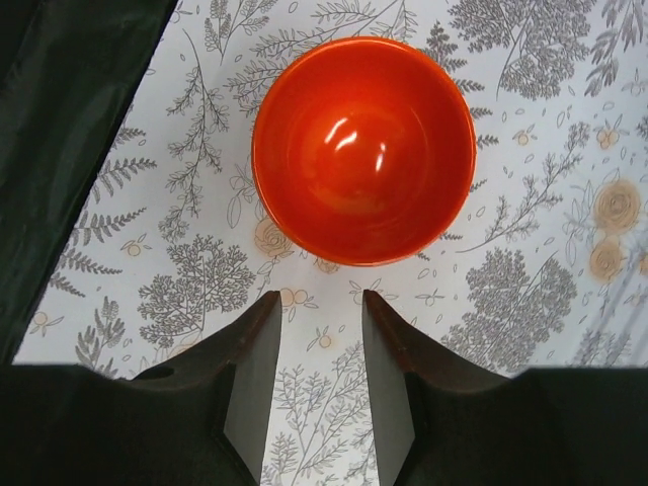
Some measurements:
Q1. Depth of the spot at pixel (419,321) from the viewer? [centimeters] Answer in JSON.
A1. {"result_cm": 28.5}

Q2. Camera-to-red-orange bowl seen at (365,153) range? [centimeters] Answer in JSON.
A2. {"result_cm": 23.5}

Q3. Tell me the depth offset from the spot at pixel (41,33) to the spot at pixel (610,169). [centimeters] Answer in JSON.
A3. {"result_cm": 5.9}

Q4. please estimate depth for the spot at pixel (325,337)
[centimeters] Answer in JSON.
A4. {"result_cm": 27.7}

